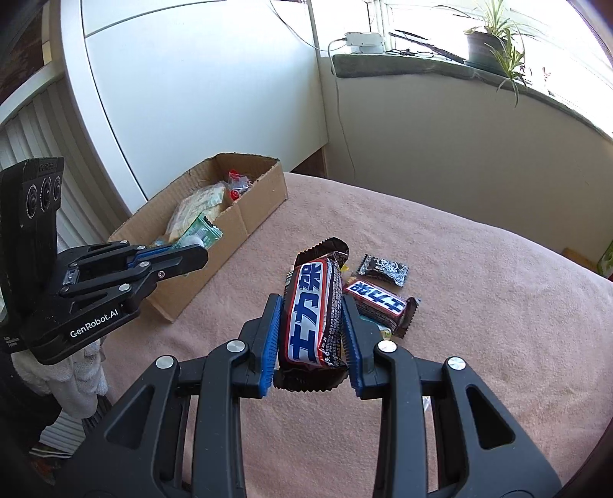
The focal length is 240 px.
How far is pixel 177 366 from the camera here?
64 millimetres

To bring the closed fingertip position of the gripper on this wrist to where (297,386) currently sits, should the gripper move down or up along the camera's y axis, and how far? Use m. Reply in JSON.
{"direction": "down", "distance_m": 0.029}

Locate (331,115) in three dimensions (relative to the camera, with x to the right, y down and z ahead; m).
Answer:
(0.079, -0.415, 0.696)

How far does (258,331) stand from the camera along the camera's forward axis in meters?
0.086

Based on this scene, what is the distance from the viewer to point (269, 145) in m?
0.575

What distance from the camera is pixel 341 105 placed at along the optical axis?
651mm

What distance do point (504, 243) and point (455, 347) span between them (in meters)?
0.165

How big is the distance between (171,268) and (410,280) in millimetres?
215

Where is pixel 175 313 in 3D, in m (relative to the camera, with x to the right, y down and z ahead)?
(-0.147, 0.080, 0.225)

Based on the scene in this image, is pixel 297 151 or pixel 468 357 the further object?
pixel 297 151

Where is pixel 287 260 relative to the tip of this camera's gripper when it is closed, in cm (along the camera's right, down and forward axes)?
(-2.4, -1.5, 14.0)

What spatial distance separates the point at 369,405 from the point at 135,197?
1.434ft

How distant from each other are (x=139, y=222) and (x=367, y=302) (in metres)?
0.343

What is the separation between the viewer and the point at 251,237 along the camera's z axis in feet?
1.005

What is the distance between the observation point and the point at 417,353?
0.566ft

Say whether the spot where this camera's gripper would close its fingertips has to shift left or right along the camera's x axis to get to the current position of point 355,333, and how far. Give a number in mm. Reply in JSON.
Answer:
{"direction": "right", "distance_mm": 17}

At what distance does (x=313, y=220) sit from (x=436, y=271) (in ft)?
0.540

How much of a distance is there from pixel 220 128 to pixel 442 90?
21.98 inches

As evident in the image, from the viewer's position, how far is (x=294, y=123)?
61.9 centimetres

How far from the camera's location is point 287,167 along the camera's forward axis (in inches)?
26.32

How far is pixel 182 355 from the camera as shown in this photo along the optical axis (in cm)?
19.5

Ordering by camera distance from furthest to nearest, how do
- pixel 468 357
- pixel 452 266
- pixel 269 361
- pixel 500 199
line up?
pixel 500 199
pixel 452 266
pixel 468 357
pixel 269 361

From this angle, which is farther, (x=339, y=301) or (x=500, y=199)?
(x=500, y=199)

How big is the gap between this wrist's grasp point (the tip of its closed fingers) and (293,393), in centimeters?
9.5

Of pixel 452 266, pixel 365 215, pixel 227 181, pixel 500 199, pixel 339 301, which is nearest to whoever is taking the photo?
pixel 339 301

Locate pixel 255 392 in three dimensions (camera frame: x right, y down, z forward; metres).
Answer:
(-0.017, 0.048, 0.063)

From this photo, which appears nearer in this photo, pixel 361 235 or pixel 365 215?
pixel 361 235
